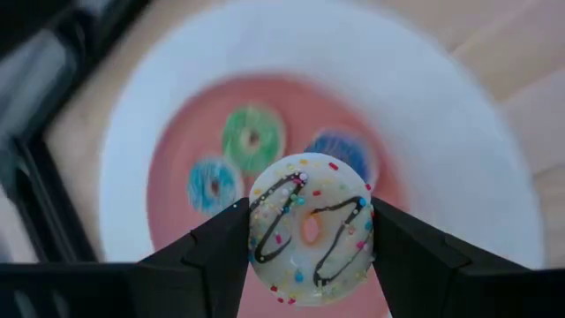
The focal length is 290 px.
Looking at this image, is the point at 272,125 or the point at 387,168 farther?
the point at 272,125

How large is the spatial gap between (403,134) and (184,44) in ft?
0.616

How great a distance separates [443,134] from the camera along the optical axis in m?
0.167

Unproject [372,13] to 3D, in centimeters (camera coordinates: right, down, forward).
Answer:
(5.4, -9.2, 17.6)

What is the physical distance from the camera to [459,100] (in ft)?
0.530

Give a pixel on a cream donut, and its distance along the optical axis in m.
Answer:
(310, 231), 0.091 m

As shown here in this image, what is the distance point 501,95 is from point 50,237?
0.479 metres

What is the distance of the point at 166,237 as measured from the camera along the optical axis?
0.233 m

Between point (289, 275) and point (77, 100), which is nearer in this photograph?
point (289, 275)

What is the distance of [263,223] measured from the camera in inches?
3.60

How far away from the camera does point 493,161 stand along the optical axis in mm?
158

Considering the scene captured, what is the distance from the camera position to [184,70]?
0.242m

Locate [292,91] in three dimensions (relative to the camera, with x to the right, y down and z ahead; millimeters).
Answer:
(5, -44, 179)

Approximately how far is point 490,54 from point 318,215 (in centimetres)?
14.3

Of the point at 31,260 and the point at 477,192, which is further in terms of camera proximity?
the point at 31,260

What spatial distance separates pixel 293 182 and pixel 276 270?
29mm

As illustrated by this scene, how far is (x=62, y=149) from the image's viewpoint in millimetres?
338

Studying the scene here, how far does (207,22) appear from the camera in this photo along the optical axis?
0.227 meters
